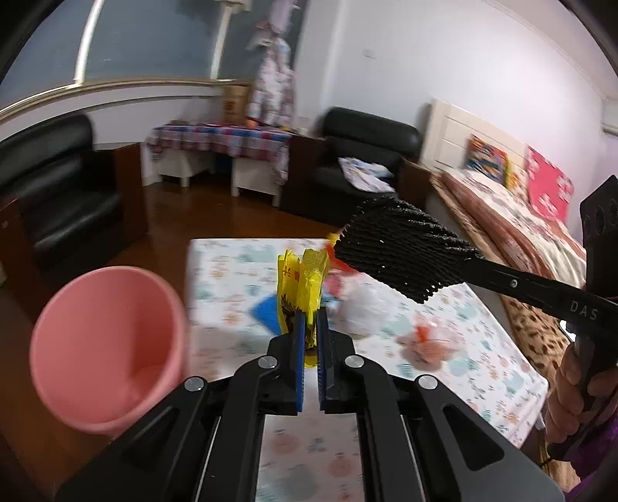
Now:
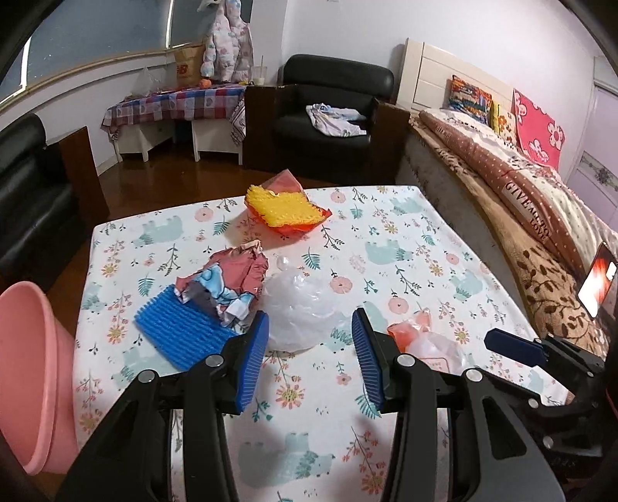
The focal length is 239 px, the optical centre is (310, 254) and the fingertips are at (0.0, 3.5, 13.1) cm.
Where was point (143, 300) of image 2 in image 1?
[253, 299]
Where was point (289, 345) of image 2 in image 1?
[362, 328]
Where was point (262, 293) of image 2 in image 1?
[346, 298]
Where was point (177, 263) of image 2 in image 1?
[275, 278]
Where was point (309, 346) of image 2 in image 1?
[372, 331]
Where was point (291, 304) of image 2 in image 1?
[367, 303]
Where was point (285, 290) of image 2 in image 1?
[363, 296]
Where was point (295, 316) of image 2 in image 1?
[369, 310]
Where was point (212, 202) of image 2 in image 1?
[294, 240]
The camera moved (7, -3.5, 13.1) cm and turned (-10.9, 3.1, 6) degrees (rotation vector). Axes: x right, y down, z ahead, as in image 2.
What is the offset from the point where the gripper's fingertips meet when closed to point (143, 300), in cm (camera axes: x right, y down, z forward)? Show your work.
Same point in image 1: (253, 299)
Lens distortion: too large to triangulate
Depth by eye ≈ 18.5 cm
Right of the camera ≈ -16.1 cm
Down from the camera ≈ 4.4 cm
From the fingertips = (right, down, depth) - fingertips = (-16.1, 4.4, 18.5) - (0.0, 3.5, 13.1) = (-16.1, 0.9, 5.4) cm
If I closed now, would that point be between the fingertips? no
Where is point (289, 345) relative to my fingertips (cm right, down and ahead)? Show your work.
Same point in image 1: (362, 328)
Lens distortion: small
Corrected for the turn = (362, 328) rotated by (10.9, -3.1, -6) degrees = (352, 275)
Disparity in y = 275 - 345 = -70 px
Pixels from centre = 275 - 254 = 21 px
Depth = (focal length × move down - pixels from centre × move ahead) / disparity = (239 × (-3.5) - 21 × 13.1) / (-70) = (-836.5 - 275.1) / (-70) = -1111.6 / (-70) = 15.9 cm
Right of the camera ≈ -1.5 cm
Down from the camera ≈ 6.4 cm
From the fingertips = (right, down, depth) - fingertips = (-1.5, 6.4, 15.9) - (0.0, 3.5, 13.1) = (-1.5, 2.9, 2.8) cm
If I closed now, would that point be between the fingertips? no
